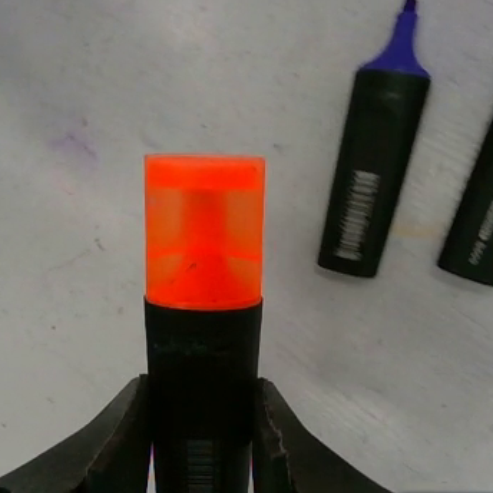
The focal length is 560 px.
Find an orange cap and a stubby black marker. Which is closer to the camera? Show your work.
Orange cap: at (204, 199), depth: about 11.6 cm
Stubby black marker: at (391, 83), depth: about 19.5 cm
Depths: 11.6 < 19.5
Closer: orange cap
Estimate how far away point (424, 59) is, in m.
0.205
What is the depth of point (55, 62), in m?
0.263
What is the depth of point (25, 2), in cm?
26.5
